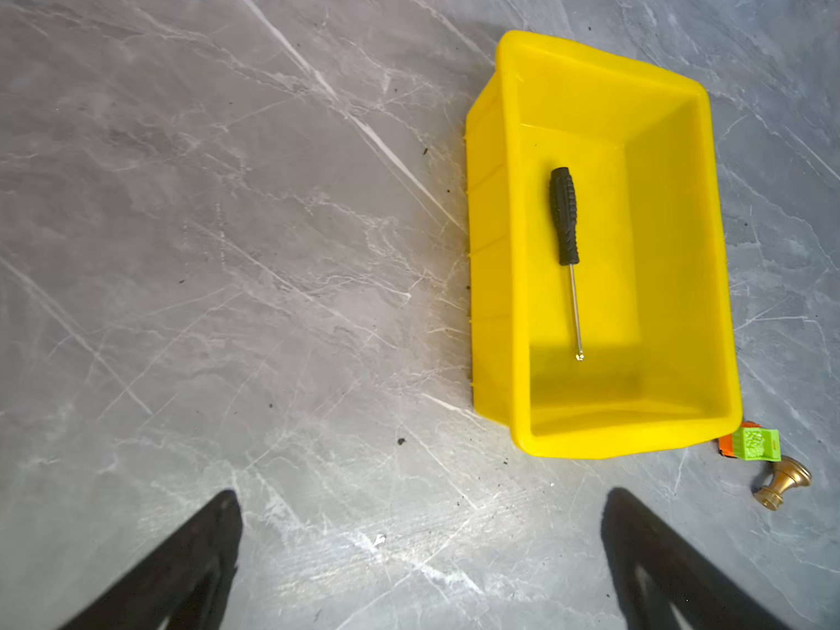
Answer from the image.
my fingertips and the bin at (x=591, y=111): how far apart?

30.6cm

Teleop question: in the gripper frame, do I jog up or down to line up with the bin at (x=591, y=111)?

up

